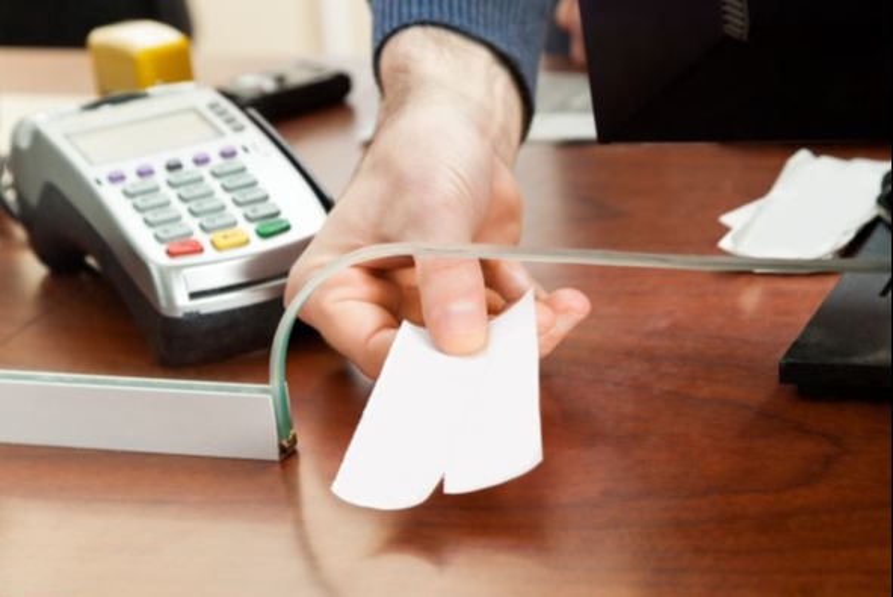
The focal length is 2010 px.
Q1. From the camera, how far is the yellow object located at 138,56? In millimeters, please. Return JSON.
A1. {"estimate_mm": 1345}

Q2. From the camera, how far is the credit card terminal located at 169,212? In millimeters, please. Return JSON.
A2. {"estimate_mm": 1009}

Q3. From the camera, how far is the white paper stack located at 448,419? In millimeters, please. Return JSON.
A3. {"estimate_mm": 846}

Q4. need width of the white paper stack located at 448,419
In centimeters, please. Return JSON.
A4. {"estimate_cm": 7.4}

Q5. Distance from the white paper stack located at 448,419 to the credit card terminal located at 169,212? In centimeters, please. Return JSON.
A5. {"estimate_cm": 23.4}

